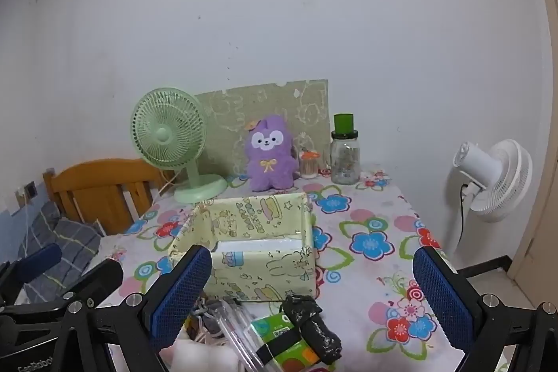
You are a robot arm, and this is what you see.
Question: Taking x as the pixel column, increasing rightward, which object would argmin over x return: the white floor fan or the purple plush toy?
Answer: The purple plush toy

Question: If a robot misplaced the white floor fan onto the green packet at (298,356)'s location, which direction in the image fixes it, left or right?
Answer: Right

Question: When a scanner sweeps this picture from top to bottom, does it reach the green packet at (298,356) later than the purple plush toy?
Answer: Yes

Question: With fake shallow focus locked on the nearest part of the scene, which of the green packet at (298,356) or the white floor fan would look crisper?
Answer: The green packet

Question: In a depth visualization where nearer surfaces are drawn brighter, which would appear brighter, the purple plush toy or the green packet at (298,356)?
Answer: The green packet

